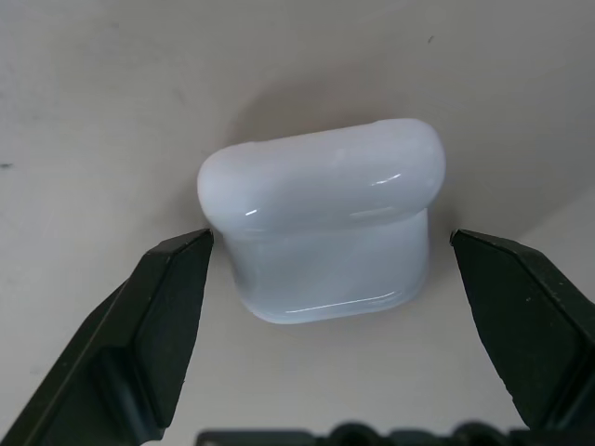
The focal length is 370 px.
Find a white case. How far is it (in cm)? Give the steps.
Position in the image: (322, 228)
Endpoints: (224, 241), (428, 208)
Apparent size = √((428 − 224)² + (241 − 208)²) = 207 px
Real size ≈ 4.7 cm
Distance from the camera = focal length × real size ÷ apparent size = 370 × 4.7 ÷ 207 = 8.4 cm
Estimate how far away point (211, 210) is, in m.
0.077
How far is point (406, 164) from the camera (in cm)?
7.2
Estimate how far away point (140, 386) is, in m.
0.062
